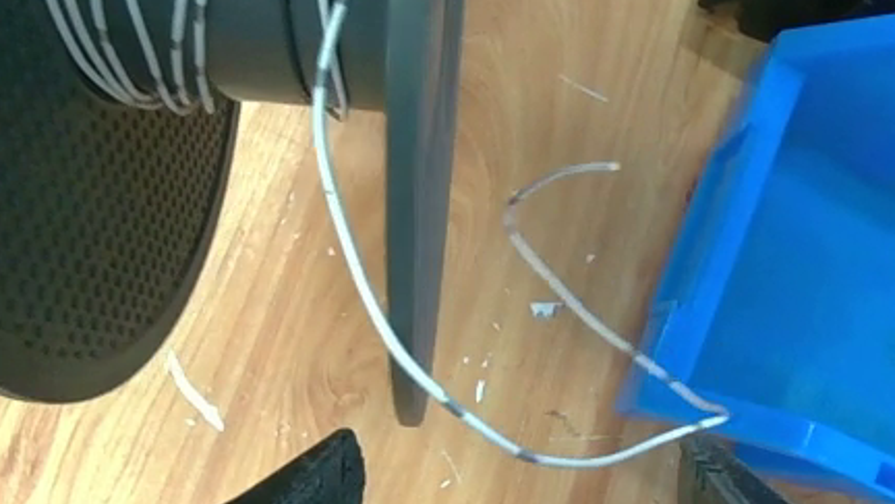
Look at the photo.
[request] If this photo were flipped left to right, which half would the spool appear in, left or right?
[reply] Right.
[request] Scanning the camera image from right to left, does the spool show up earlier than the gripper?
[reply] No.
